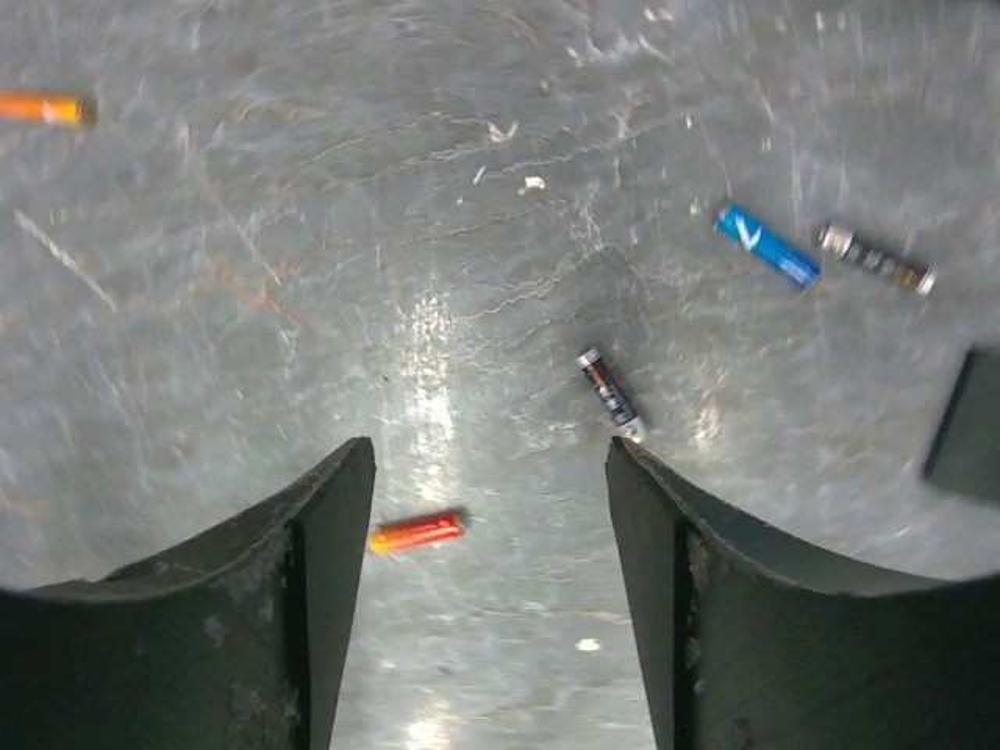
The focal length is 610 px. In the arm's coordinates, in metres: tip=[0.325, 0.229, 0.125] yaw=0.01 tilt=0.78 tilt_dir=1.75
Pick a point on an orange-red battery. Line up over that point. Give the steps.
Orange-red battery: at (394, 538)
Where the gripper would land: (535, 388)
Gap right in the picture ≈ -0.064 m
Gap up in the picture ≈ -0.067 m
Picture right, in the arm's axes = (cos(yaw), sin(yaw)) = (cos(0.01), sin(0.01)) = (1.000, 0.010)
Picture up, in the arm's axes = (-sin(yaw), cos(yaw)) = (-0.010, 1.000)
Move = gap right · picture right + gap up · picture up = -0.064 · (1.000, 0.010) + (-0.067) · (-0.010, 1.000) = (-0.063, -0.068) m
Goal = tip + move = (0.325, 0.229) + (-0.063, -0.068) = (0.262, 0.161) m
Distance to move = √((-0.063)² + (-0.068)²) = 0.093 m
Lined up before moving (within 0.02 m)? 0.093 ≥ 0.02, so no
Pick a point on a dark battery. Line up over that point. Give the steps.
Dark battery: at (838, 241)
Where the gripper would land: (535, 388)
Gap right in the picture ≈ 0.114 m
Gap up in the picture ≈ 0.058 m
Picture right, in the arm's axes = (cos(yaw), sin(yaw)) = (cos(0.01), sin(0.01)) = (1.000, 0.010)
Picture up, in the arm's axes = (-sin(yaw), cos(yaw)) = (-0.010, 1.000)
Move = gap right · picture right + gap up · picture up = 0.114 · (1.000, 0.010) + 0.058 · (-0.010, 1.000) = (0.113, 0.059) m
Goal = tip + move = (0.325, 0.229) + (0.113, 0.059) = (0.438, 0.288) m
Distance to move = √(0.113² + 0.059²) = 0.127 m
Lined up before moving (within 0.02 m)? 0.127 ≥ 0.02, so no
